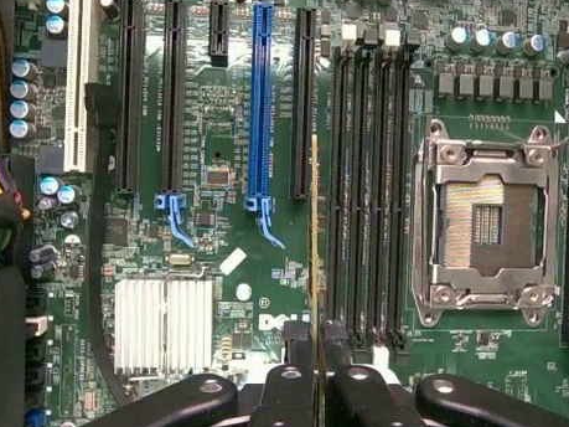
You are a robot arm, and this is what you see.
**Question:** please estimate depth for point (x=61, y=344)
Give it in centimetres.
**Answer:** Approx. 23.3 cm.

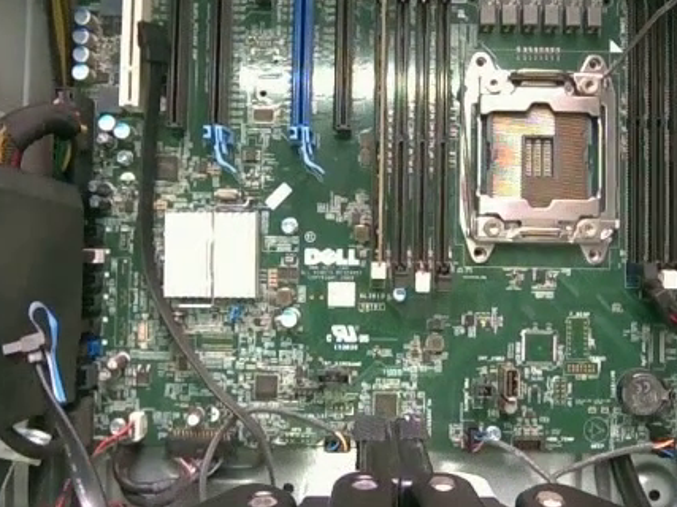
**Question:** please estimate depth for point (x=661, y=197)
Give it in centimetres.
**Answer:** Approx. 29.6 cm.

